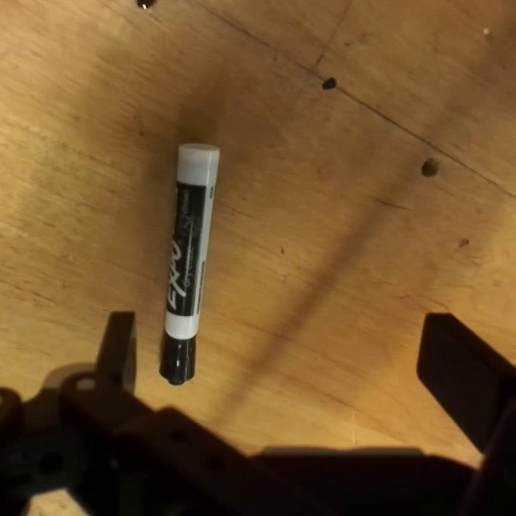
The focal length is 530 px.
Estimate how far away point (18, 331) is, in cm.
25.5
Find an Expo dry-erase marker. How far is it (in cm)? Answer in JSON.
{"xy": [191, 262], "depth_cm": 23.7}
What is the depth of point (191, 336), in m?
0.25
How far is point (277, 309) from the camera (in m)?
0.28
